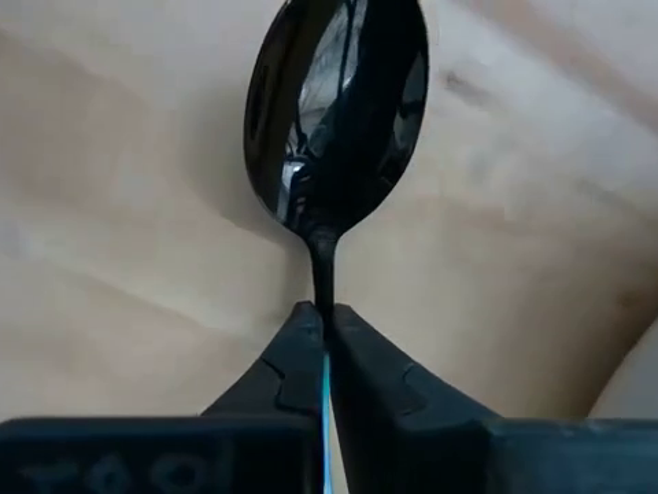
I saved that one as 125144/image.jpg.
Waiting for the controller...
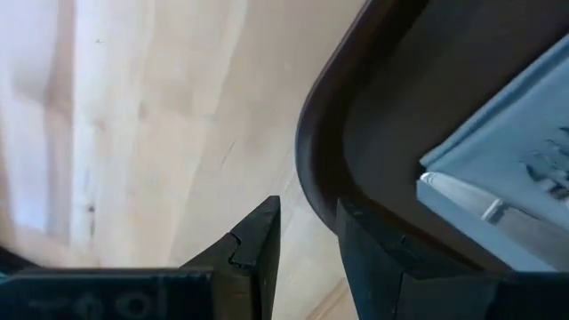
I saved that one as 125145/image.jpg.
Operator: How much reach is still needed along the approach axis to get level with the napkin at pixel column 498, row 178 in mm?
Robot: 38 millimetres
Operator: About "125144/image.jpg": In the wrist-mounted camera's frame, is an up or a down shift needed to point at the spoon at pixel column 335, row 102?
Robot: Up
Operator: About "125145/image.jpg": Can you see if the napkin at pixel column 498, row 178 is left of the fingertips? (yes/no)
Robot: No
